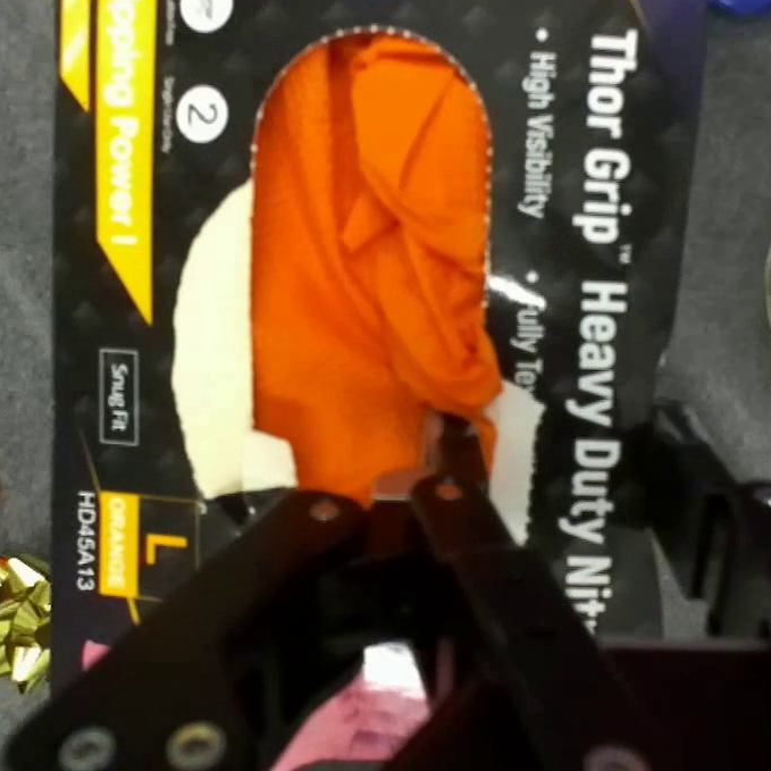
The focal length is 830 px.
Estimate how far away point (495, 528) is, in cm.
11.5
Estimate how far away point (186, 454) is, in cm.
16.4
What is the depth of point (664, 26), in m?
0.146
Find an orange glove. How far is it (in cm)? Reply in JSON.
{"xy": [368, 252], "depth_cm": 15.4}
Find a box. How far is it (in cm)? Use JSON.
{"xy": [570, 28], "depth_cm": 14.6}
